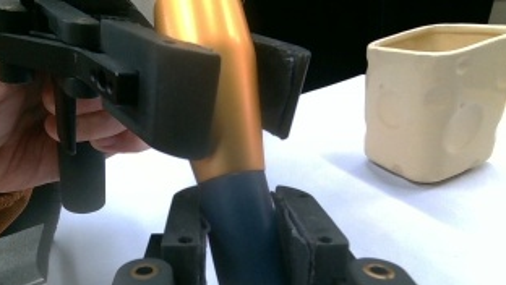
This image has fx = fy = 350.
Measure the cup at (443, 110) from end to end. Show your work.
True size ~ 13.3 cm
Edges: (443, 25), (443, 178)
Apparent size = 178 - 25 = 153 px
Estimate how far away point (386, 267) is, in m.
0.066
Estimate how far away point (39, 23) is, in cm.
10.5
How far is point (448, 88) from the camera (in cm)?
24.4
